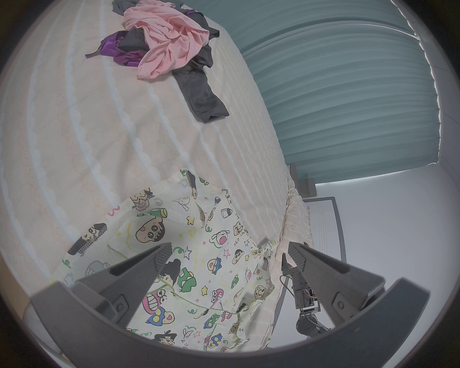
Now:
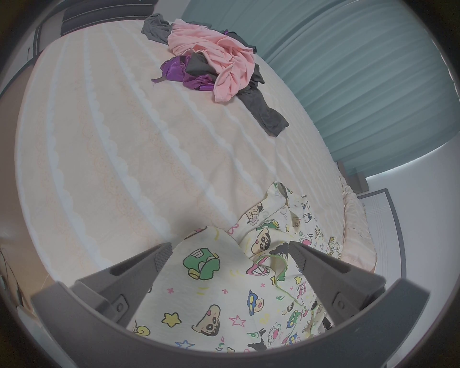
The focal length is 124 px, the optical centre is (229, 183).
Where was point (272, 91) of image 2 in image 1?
[228, 80]
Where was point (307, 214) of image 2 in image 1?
[227, 209]
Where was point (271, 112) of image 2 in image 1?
[211, 98]
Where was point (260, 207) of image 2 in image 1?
[149, 192]
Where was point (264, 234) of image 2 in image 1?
[157, 223]
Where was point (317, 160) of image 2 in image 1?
[261, 158]
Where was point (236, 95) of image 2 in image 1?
[172, 75]
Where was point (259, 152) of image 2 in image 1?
[172, 135]
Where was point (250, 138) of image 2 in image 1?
[167, 119]
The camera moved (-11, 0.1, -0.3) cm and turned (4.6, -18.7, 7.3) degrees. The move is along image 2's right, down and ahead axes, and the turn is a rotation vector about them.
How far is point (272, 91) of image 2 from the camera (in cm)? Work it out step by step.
Match in image 1: (228, 80)
Lens distortion: too large to triangulate
Depth ~ 49.0 cm
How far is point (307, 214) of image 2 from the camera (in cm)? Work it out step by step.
Match in image 1: (227, 209)
Lens distortion: too large to triangulate
Depth ~ 30.3 cm
